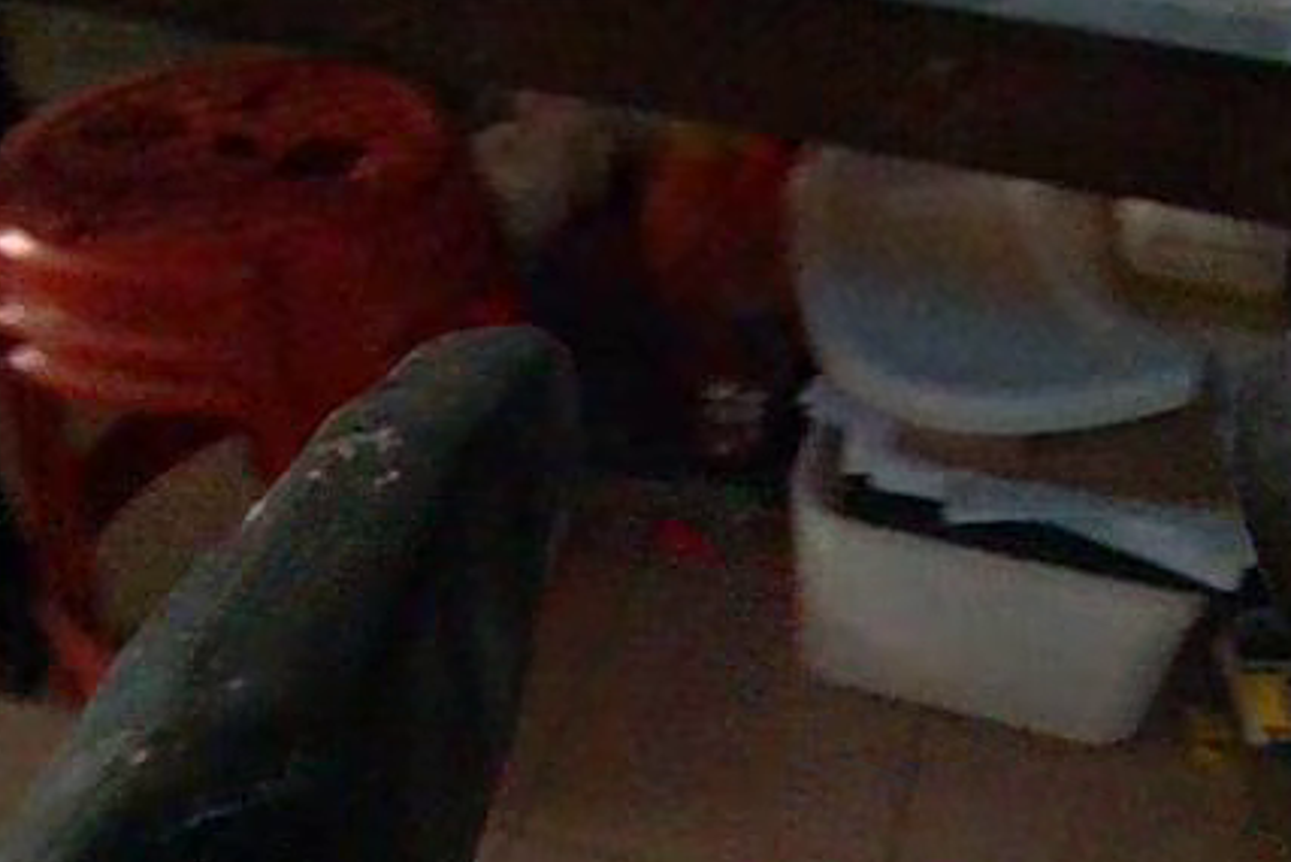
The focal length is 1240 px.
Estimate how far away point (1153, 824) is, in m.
0.92
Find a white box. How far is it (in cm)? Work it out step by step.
Location: (1035, 645)
Opposite edges: (795, 541), (1150, 696)
Apparent size = √((1150 - 795)² + (696 - 541)²) = 387 px
Real size ≈ 29.8 cm
Distance = focal length × real size / apparent size = 1240 × 29.8 / 387 = 95.5 cm
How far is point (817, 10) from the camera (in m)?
0.46
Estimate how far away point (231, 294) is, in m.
0.69
